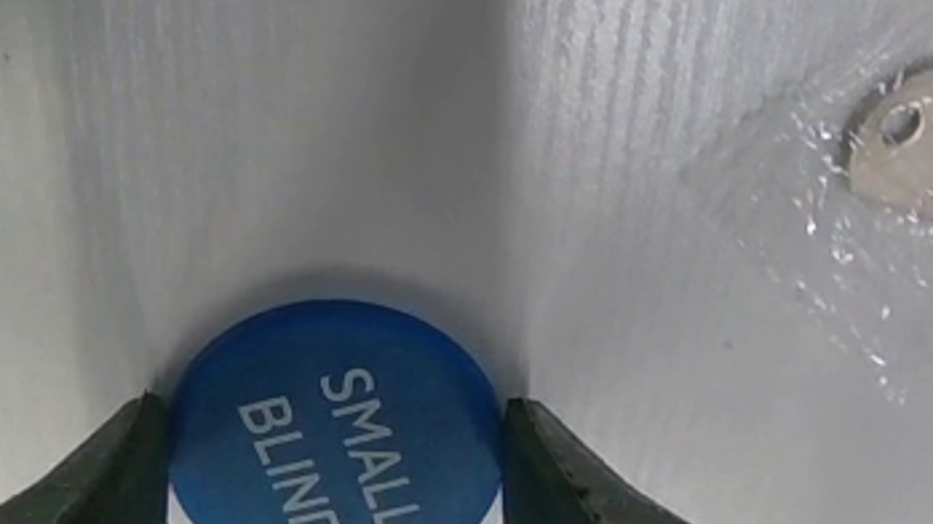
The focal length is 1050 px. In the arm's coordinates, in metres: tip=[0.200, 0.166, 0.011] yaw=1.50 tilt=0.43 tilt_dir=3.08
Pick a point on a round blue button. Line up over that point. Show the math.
Round blue button: pixel (335, 423)
Where the gripper would land: (342, 420)
Error right in the image ~ -0.001 m
Error up in the image ~ 0.003 m
Image right, in the arm's axes = (cos(yaw), sin(yaw)) = (cos(1.50), sin(1.50)) = (0.071, 0.997)
Image up, in the arm's axes = (-sin(yaw), cos(yaw)) = (-0.997, 0.071)
Move = error right * image right + error up * image up = -0.001 * (0.071, 0.997) + 0.003 * (-0.997, 0.071) = (-0.003, -0.001) m
Target = tip + move = (0.200, 0.166) + (-0.003, -0.001) = (0.197, 0.165) m
Distance to move = sqrt((-0.003)**2 + (-0.001)**2) = 0.003 m
Lined up already (within 0.02 m)? 0.003 < 0.02, so yes
